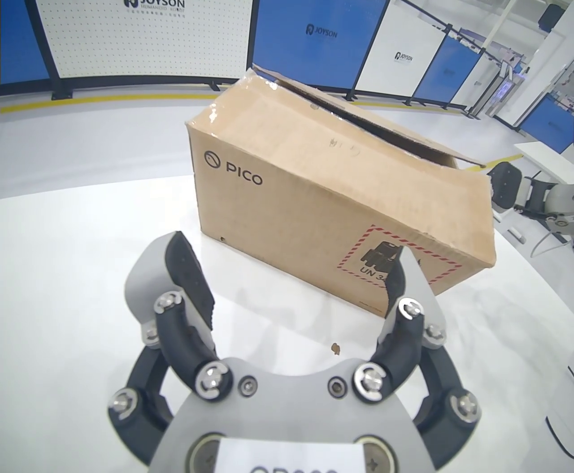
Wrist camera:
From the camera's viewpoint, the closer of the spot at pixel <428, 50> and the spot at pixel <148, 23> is the spot at pixel <148, 23>.
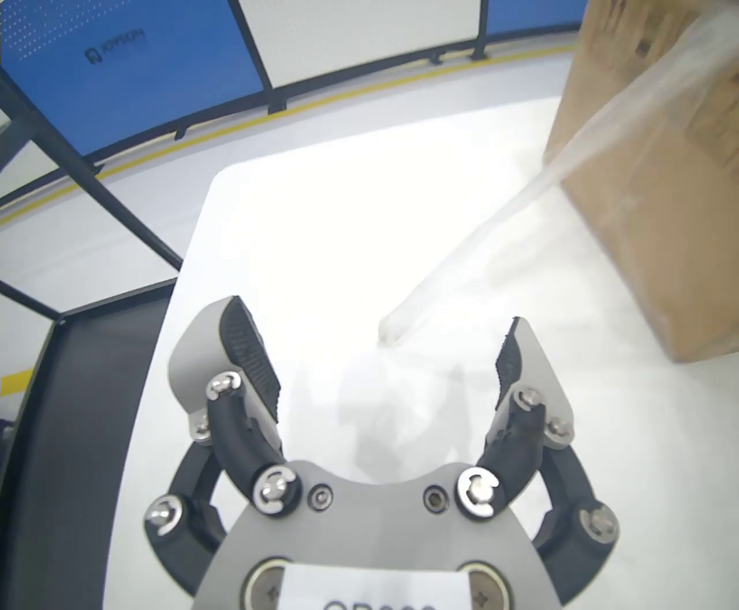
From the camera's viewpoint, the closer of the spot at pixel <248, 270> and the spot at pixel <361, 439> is the spot at pixel <361, 439>.
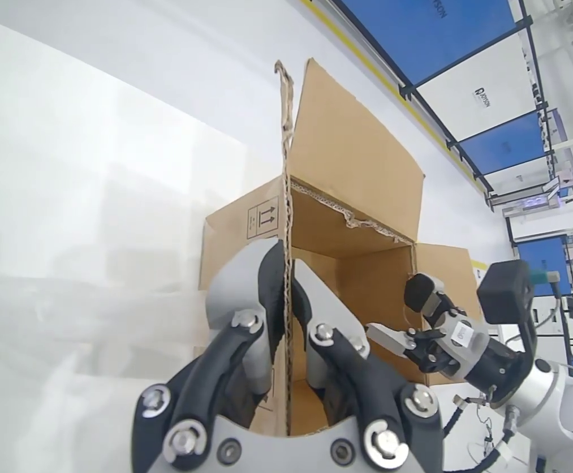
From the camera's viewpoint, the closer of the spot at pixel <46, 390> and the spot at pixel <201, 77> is the spot at pixel <46, 390>.
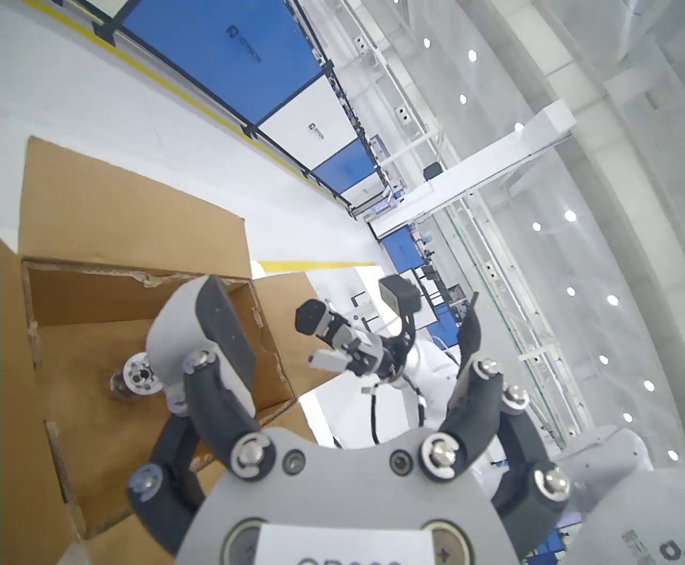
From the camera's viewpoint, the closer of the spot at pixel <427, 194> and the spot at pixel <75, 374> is the spot at pixel <75, 374>.
